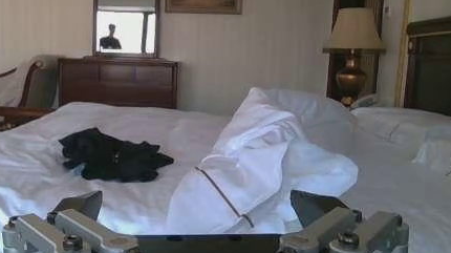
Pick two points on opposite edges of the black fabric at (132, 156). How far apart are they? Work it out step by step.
True size ≈ 31.7 cm
Endpoints: (63, 151), (173, 160)
Apparent size = sqrt((173 - 63)^2 + (160 - 151)^2) = 110 px
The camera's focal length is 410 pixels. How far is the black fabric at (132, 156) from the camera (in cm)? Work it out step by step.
Depth = focal length * true size / apparent size = 410 * 31.7 / 110 = 118.2 cm
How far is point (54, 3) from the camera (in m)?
4.309
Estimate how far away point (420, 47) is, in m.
2.440
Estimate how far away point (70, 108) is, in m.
2.203
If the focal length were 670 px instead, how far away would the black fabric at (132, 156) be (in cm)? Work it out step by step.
Depth = focal length * true size / apparent size = 670 * 31.7 / 110 = 193.1 cm
